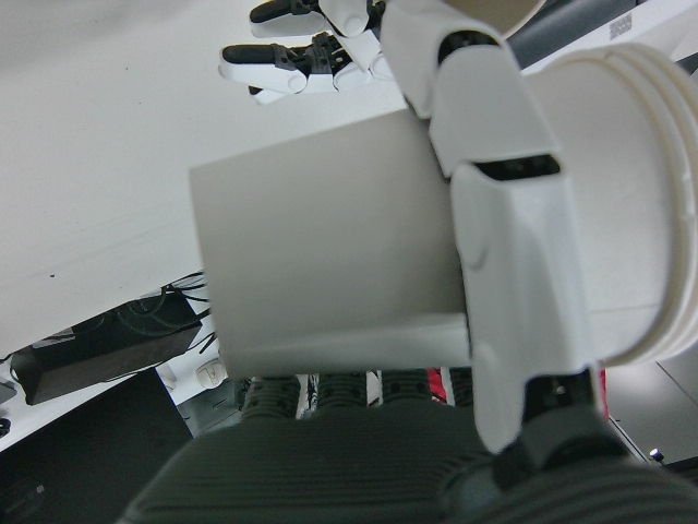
- lens-to-point (411, 264) distance (millimetres): 98
- measured depth of point (308, 203) (millimetres): 102
- point (40, 137) distance from viewpoint (millimetres): 346
- more distant: point (305, 325) or point (159, 88): point (159, 88)
- estimated depth of point (48, 164) (millimetres): 367
- depth to point (223, 190) (millimetres): 108
- Euclidean distance point (159, 88) to point (48, 164) (millimetres): 98
